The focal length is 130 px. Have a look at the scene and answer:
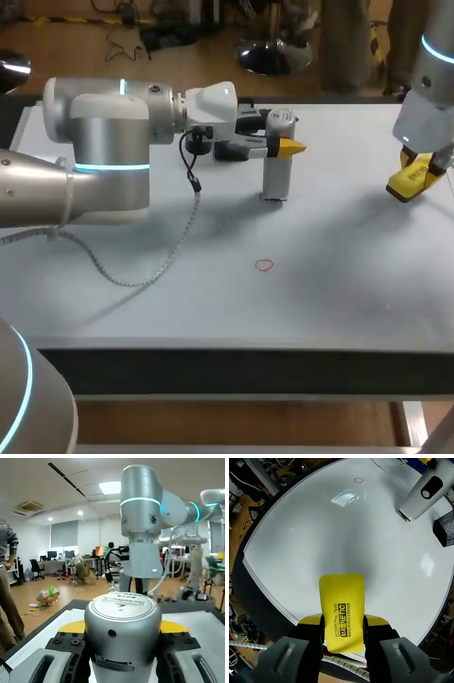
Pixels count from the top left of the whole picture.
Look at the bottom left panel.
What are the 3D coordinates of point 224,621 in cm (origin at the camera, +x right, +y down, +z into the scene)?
(38.8, 18.8, 29.0)

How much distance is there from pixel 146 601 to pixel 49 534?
6.10 m

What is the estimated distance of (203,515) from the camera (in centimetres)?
39.8

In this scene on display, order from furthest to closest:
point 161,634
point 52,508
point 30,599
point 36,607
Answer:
point 52,508 → point 30,599 → point 36,607 → point 161,634

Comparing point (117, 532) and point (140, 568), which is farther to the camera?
point (117, 532)

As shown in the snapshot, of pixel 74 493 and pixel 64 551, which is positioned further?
pixel 64 551

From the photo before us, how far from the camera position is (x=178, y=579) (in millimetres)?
3943

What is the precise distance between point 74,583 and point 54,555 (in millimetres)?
1887

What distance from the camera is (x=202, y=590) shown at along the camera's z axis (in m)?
2.03

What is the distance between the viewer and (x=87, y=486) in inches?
99.61

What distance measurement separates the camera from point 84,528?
16.039ft

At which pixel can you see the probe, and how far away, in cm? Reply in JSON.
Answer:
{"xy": [123, 652], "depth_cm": 6.4}

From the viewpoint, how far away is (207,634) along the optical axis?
0.26 metres

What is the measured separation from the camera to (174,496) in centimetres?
27.7

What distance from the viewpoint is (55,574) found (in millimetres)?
5070

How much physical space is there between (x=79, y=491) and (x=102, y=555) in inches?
94.05

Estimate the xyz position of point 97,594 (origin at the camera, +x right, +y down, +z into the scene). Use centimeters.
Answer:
(-36.3, 57.3, 299.7)

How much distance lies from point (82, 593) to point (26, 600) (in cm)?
144.3
